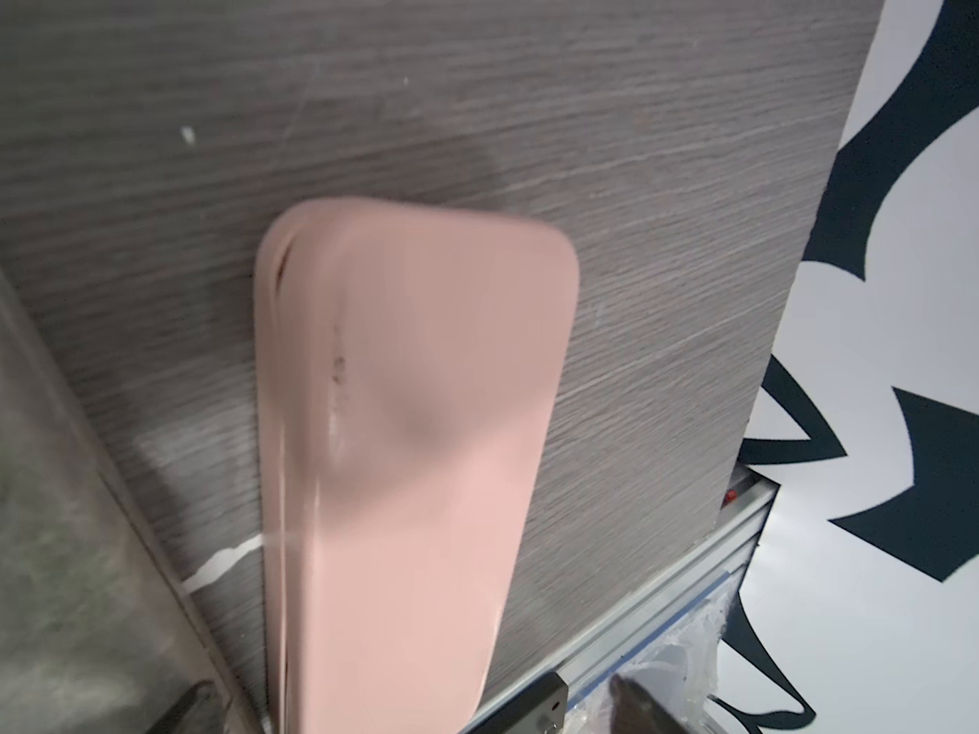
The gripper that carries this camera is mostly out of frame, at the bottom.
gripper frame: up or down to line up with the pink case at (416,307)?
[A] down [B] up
[B]

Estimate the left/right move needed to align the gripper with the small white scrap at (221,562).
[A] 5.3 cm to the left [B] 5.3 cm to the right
[A]

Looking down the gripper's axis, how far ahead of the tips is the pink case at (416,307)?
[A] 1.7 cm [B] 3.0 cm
[A]

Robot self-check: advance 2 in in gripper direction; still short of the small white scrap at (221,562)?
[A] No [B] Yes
[A]

